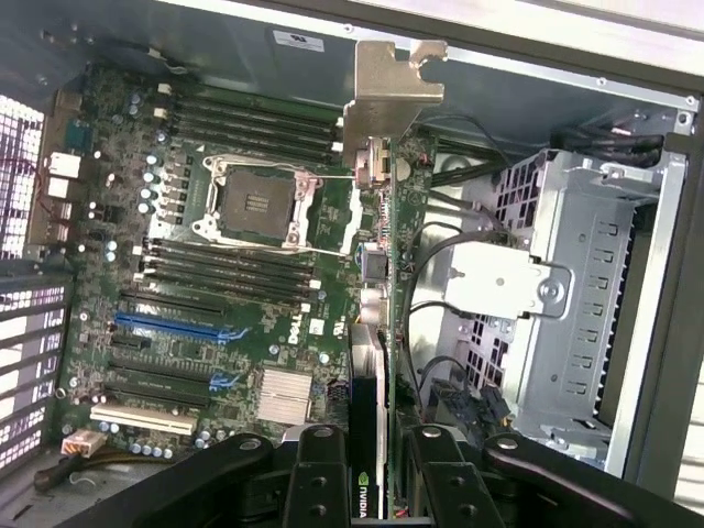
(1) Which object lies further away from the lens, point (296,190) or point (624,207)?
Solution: Farther: point (296,190)
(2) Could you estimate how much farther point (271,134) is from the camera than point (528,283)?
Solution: About 6.8 cm.
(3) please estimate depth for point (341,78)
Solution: Maybe 30.1 cm.
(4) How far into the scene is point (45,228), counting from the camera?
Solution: Looks like 34.4 cm.
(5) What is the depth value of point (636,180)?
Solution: 24.3 cm.
